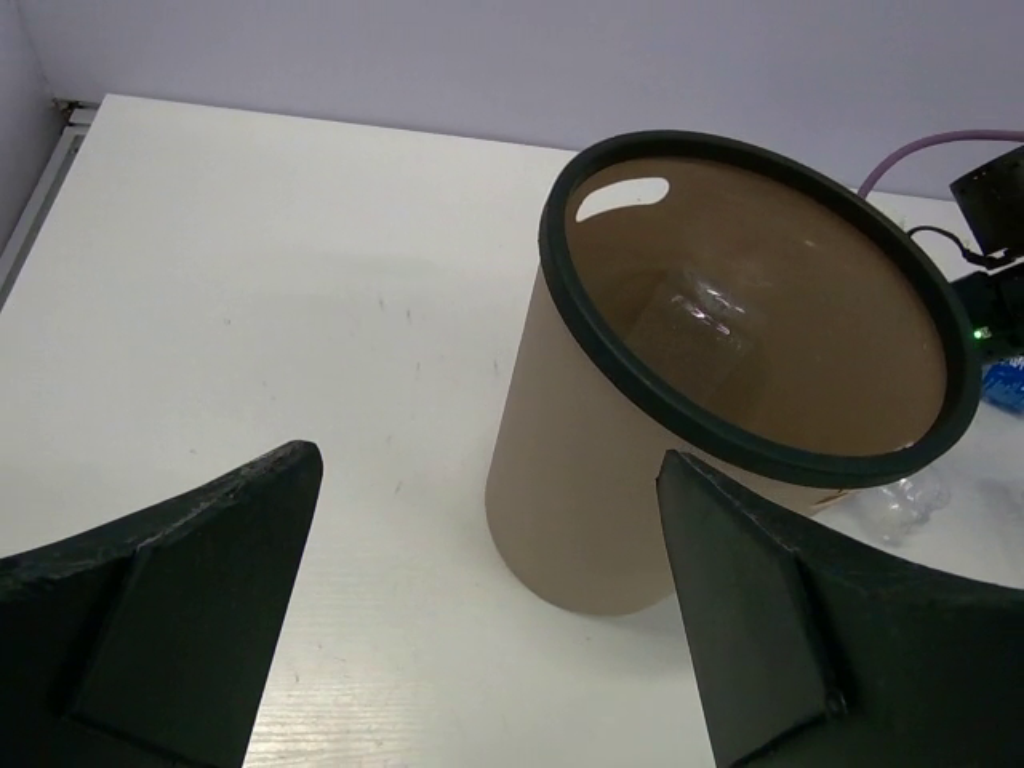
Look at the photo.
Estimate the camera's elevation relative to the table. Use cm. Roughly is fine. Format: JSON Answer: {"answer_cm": 41}
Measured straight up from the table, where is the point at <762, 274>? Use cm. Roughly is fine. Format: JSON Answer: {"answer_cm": 19}
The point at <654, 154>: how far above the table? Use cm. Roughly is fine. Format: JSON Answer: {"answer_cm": 24}
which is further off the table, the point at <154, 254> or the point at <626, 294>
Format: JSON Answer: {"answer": "point at <626, 294>"}
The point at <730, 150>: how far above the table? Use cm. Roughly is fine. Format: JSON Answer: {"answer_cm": 24}
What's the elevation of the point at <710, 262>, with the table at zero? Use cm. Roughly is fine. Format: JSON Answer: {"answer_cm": 18}
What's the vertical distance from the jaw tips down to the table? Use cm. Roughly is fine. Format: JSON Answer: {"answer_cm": 28}
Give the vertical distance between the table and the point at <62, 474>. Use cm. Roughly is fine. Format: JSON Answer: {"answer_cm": 0}
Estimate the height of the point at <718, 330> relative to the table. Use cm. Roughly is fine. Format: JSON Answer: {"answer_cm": 15}
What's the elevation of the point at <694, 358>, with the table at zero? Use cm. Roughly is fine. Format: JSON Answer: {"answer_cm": 13}
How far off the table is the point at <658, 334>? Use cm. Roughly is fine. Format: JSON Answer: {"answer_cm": 13}
